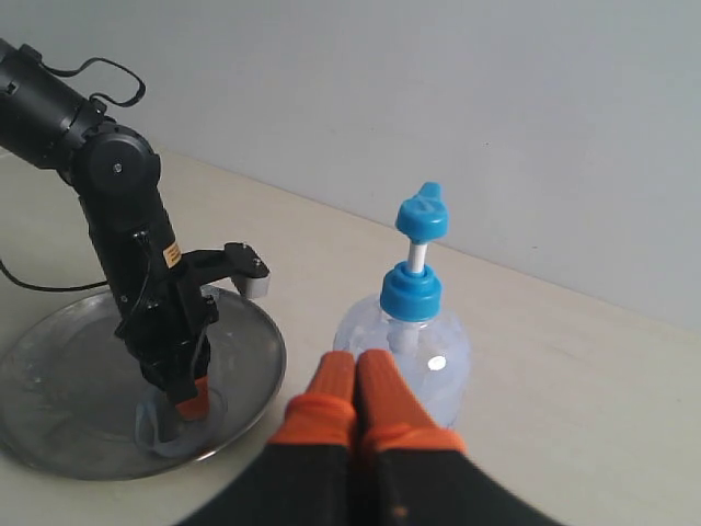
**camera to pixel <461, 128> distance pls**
0.714 m

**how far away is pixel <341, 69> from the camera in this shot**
0.773 m

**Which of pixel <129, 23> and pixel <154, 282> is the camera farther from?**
Pixel <129, 23>

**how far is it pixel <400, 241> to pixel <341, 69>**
0.264 m

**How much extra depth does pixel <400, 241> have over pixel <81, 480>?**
0.380 m

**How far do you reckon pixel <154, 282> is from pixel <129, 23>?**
0.741 m

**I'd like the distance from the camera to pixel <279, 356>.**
0.550 m

